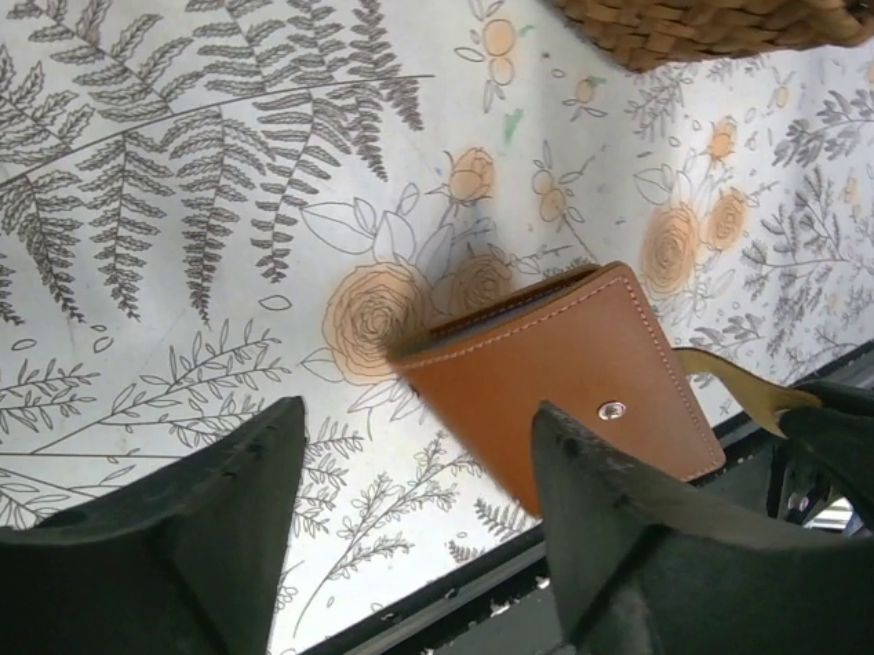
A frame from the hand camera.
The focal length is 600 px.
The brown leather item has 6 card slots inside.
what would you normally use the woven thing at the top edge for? It's a basket, normally used for storing or carrying small items.
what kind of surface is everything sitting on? a white surface with a floral and fern print
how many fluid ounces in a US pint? There are 16 US fluid ounces in a US pint.
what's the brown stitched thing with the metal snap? a leather wallet or card holder
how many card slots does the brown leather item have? 6 card slots
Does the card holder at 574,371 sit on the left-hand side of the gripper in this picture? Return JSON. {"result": false}
